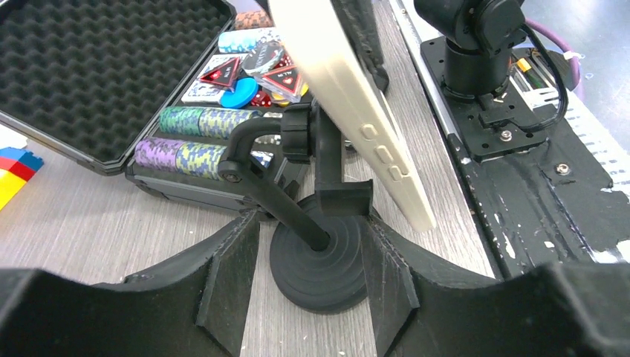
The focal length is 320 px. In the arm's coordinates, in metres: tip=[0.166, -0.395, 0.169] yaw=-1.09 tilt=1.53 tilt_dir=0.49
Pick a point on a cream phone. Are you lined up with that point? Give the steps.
Cream phone: pixel (318, 47)
Where the gripper would land, going straight down: (369, 309)
Error right in the image ≈ 0.033 m (measured parallel to the ground, though from here the point appears left of the landing spot)
Error up in the image ≈ -0.016 m (measured parallel to the ground, though from here the point appears above the landing spot)
Image right, in the arm's axes = (cos(yaw), sin(yaw)) = (cos(-1.09), sin(-1.09)) = (0.462, -0.887)
Image up, in the arm's axes = (-sin(yaw), cos(yaw)) = (0.887, 0.462)
Move = error right × image right + error up × image up = 0.033 × (0.462, -0.887) + (-0.016) × (0.887, 0.462) = (0.001, -0.037) m
New position = tip + move = (0.166, -0.395) + (0.001, -0.037) = (0.167, -0.432) m
Distance to move = √(0.001² + (-0.037)²) = 0.037 m
Lined up (within 0.02 m)? 0.037 ≥ 0.02, so no
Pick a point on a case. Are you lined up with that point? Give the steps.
Case: pixel (103, 59)
Where the gripper would land, going straight down: (369, 309)
Error right in the image ≈ -0.301 m
Error up in the image ≈ 0.315 m
Image right, in the arm's axes = (cos(yaw), sin(yaw)) = (cos(-1.09), sin(-1.09)) = (0.462, -0.887)
Image up, in the arm's axes = (-sin(yaw), cos(yaw)) = (0.887, 0.462)
Move = error right × image right + error up × image up = -0.301 × (0.462, -0.887) + 0.315 × (0.887, 0.462) = (0.140, 0.413) m
New position = tip + move = (0.166, -0.395) + (0.140, 0.413) = (0.306, 0.018) m
Distance to move = √(0.140² + 0.413²) = 0.436 m
Lined up (within 0.02 m)? 0.436 ≥ 0.02, so no
